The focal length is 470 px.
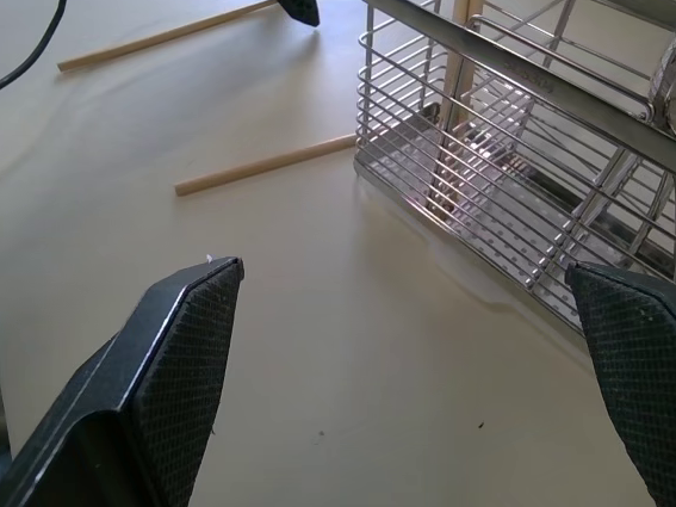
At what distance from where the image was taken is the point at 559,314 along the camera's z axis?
252 millimetres

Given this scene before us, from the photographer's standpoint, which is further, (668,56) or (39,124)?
(39,124)

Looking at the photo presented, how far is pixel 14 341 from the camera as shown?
26.8cm

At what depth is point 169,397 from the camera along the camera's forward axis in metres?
0.065

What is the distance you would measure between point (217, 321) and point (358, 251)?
22.1 centimetres

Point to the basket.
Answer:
[531, 137]

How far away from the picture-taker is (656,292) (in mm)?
77

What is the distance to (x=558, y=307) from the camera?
0.266 m

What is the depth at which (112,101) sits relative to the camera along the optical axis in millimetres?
388

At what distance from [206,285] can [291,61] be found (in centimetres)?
38.7

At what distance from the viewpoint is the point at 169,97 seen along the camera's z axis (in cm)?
39.3

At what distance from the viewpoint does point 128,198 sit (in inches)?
12.94

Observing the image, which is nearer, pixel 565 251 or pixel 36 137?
pixel 565 251

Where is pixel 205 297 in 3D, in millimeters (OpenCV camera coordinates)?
(-23, 8, 82)

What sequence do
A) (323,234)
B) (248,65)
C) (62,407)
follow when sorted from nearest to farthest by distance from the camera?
(62,407) < (323,234) < (248,65)

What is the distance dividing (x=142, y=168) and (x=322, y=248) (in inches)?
6.01

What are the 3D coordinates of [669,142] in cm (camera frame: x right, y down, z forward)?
(10.9, -3.7, 15.4)

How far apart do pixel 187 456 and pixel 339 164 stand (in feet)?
0.973
